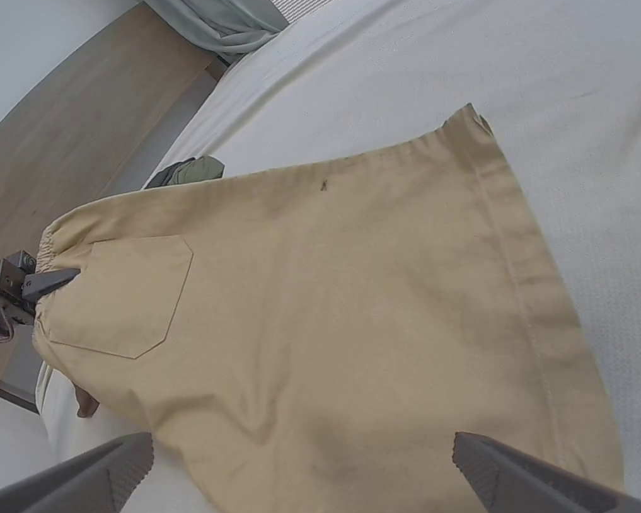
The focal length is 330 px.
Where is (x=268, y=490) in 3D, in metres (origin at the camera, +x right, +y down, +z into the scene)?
(-0.026, 0.123, 0.147)

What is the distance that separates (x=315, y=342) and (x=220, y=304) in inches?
3.44

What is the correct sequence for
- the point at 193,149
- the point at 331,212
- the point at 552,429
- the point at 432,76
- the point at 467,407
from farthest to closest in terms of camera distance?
the point at 193,149, the point at 432,76, the point at 331,212, the point at 467,407, the point at 552,429

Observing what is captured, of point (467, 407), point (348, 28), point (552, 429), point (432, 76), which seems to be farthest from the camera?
point (348, 28)

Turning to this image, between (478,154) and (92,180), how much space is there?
1034 mm

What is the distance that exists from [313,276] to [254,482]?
135 millimetres

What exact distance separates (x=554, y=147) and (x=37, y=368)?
1.100 m

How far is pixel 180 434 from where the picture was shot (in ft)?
0.600

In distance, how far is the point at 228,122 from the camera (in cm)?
67.2

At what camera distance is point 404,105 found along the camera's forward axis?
0.297m

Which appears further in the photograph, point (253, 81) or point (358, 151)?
point (253, 81)

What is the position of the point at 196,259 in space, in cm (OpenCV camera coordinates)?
(-10.9, 0.2, 27.6)

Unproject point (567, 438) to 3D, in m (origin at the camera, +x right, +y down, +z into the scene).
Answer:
(0.098, 0.070, 0.099)

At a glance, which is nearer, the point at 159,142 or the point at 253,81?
the point at 253,81

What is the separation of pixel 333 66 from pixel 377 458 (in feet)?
1.735

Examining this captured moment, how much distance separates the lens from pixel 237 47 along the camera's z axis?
1125 mm

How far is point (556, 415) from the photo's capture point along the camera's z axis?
0.107 meters

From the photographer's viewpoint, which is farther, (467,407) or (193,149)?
(193,149)

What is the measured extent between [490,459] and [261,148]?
1.536 ft

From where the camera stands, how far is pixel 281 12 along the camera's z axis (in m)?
1.105

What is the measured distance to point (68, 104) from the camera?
80.0 centimetres

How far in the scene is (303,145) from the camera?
0.380m

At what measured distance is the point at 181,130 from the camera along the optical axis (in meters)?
1.089
